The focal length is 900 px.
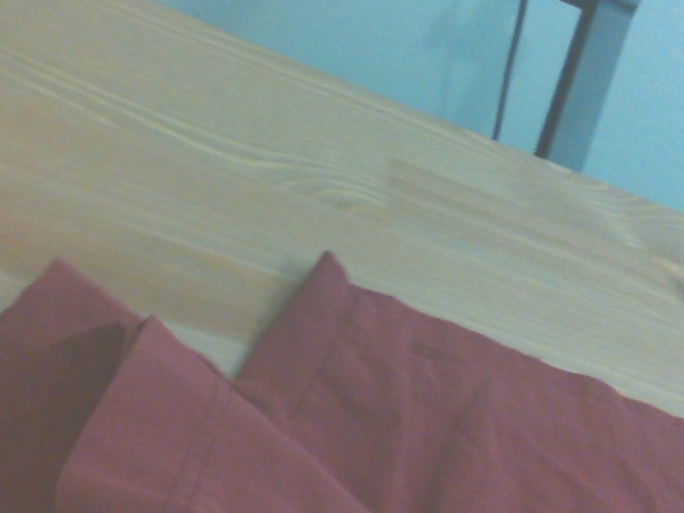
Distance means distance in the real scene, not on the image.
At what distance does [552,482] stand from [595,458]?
27 mm

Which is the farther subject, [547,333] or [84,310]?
[547,333]

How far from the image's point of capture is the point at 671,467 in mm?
351

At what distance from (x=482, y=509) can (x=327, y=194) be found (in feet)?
0.477

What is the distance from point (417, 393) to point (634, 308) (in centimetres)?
15.0

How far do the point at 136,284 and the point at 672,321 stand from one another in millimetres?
252

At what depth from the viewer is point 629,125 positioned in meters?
0.724

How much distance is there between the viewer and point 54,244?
0.298 meters

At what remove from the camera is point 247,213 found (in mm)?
348

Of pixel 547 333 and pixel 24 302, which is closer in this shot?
pixel 24 302

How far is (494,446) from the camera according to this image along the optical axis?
1.030ft

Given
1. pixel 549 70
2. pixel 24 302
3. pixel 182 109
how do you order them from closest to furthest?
pixel 24 302 < pixel 182 109 < pixel 549 70

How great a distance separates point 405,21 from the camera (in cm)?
67.6

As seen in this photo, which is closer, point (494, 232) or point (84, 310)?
point (84, 310)

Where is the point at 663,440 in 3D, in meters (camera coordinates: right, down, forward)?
(0.125, 0.072, 0.361)

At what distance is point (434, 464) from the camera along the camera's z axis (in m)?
0.297

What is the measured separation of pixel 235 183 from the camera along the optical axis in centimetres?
35.7

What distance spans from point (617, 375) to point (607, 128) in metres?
0.388

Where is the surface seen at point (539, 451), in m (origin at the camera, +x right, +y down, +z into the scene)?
(0.069, 0.069, 0.324)

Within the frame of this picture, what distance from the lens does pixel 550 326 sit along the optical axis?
0.384 m

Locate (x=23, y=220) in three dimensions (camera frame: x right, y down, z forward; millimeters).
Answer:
(-107, -12, 299)

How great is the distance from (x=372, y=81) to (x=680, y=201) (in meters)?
0.286

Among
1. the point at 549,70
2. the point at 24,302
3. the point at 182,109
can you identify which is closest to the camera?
the point at 24,302
